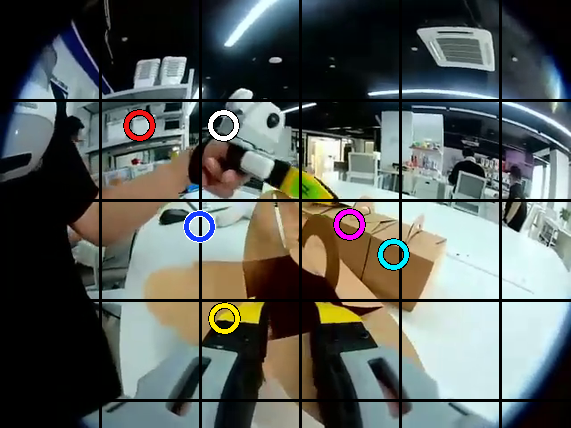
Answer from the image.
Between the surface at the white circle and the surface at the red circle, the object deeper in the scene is the surface at the red circle.
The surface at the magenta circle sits 27.7 centimeters from the camera.
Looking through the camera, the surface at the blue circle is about 47.4 centimeters away.
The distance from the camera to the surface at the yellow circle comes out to 8.5 centimeters.
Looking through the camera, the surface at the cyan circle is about 21.3 centimeters away.
